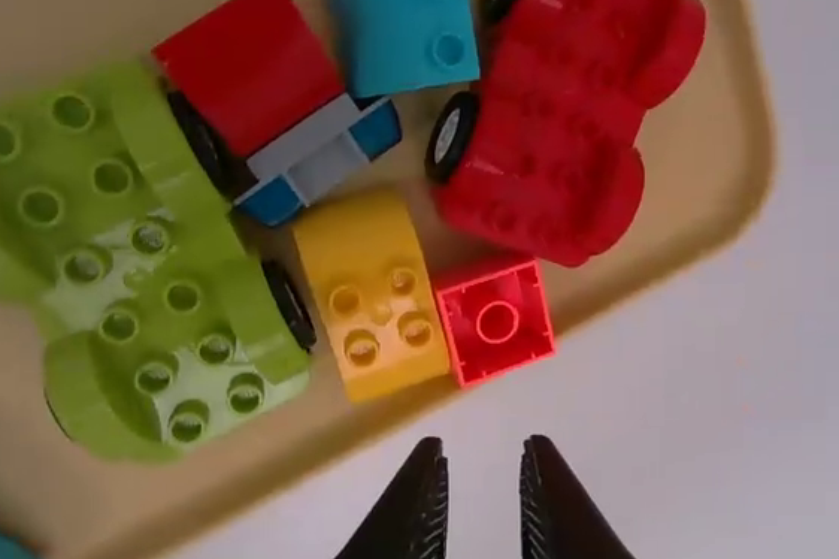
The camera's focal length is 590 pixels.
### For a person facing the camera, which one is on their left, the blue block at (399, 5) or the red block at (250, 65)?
the blue block

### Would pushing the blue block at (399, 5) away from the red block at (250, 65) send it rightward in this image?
yes

